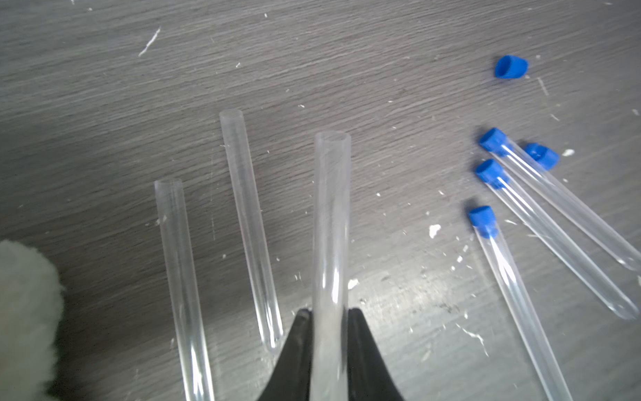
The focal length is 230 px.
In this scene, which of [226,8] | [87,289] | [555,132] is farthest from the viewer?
[555,132]

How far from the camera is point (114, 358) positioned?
0.148m

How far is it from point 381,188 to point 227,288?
126mm

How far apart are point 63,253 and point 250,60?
16.9 centimetres

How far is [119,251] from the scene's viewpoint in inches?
5.99

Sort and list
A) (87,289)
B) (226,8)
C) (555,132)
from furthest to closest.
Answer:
(555,132)
(226,8)
(87,289)

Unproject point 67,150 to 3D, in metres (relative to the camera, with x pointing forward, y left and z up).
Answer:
(0.152, 0.165, 0.031)

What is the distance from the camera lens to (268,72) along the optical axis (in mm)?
170

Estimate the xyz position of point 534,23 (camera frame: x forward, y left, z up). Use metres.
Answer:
(0.197, -0.189, 0.146)

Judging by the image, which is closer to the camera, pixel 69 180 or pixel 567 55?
pixel 69 180

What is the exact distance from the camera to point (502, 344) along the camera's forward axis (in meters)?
0.176

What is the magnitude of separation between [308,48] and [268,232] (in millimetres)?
133

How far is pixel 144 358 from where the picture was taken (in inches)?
5.91

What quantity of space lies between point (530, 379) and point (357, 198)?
0.598 feet

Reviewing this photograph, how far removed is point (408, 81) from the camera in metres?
0.181

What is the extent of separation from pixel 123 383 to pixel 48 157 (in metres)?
0.142

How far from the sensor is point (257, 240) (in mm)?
160

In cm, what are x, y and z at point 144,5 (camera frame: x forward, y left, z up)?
(16.3, 12.6, 13.1)

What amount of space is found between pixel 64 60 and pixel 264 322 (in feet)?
0.697

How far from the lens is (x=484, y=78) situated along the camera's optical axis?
7.44 inches

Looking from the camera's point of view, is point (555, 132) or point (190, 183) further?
point (555, 132)

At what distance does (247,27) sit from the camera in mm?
170

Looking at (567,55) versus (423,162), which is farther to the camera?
(567,55)
